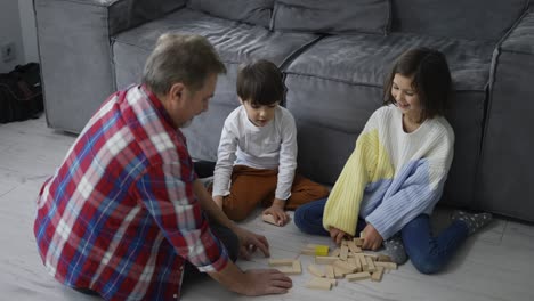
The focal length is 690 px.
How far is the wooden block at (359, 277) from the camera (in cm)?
211.7
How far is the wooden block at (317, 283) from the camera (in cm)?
208.2
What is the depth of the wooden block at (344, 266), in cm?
216.1
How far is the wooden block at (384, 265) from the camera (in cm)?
217.6
